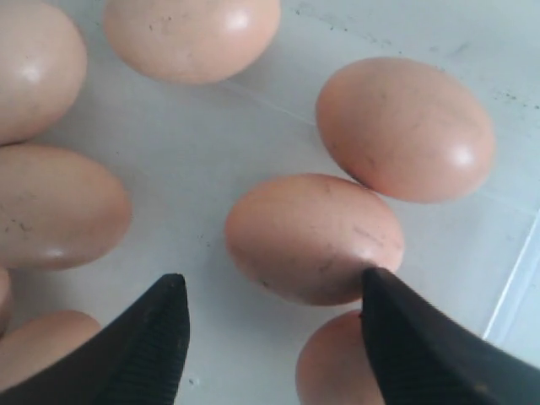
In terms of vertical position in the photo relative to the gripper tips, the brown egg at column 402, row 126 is further up.
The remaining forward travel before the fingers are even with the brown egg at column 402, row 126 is 12mm.
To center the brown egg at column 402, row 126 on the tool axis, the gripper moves 35mm to the right and 49mm up.
